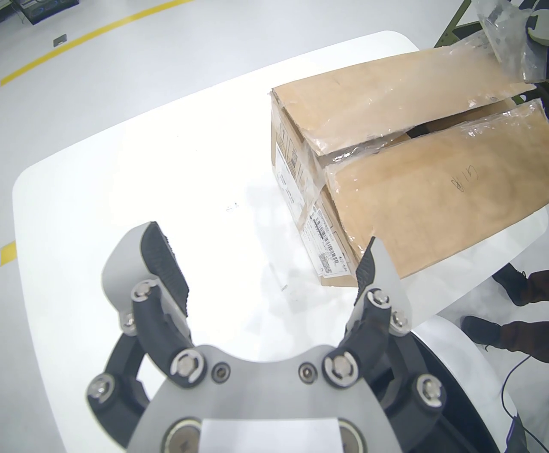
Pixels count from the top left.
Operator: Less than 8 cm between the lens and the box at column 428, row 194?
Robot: No.
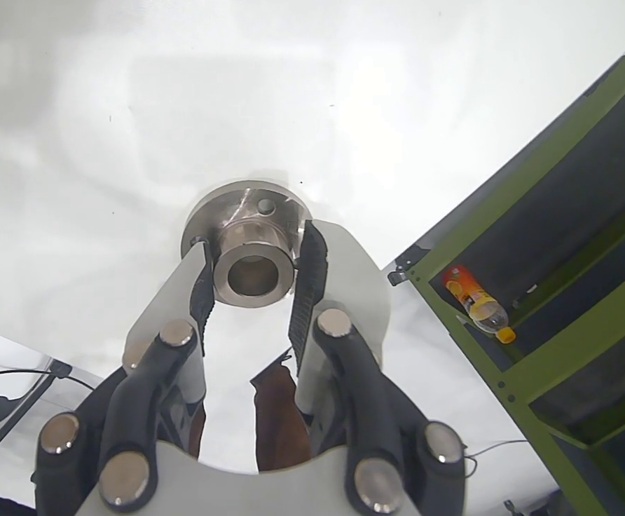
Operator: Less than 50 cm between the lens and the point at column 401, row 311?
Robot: No.
